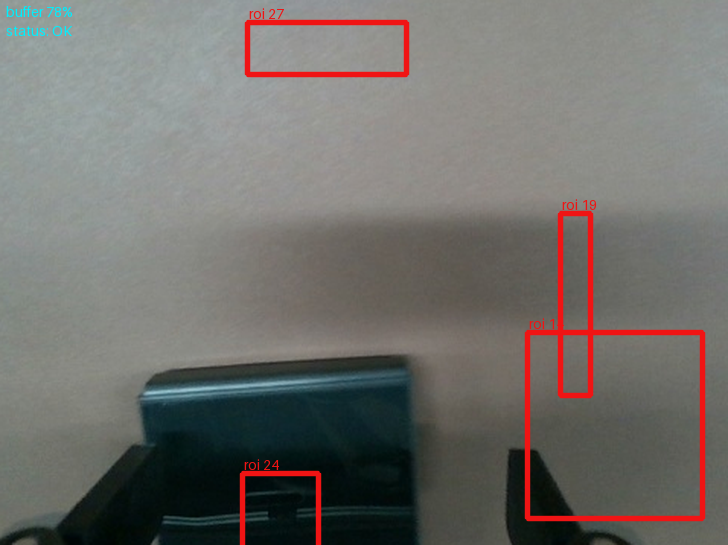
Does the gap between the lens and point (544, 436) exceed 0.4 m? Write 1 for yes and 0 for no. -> 0
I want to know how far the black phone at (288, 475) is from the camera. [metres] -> ~0.160 m
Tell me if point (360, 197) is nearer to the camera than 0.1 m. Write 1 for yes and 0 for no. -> 0
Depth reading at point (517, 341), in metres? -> ~0.171 m
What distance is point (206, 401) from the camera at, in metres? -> ~0.156 m
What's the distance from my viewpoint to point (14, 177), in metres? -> ~0.163 m
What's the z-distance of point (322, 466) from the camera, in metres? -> ~0.159 m
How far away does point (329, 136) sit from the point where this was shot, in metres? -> ~0.161 m
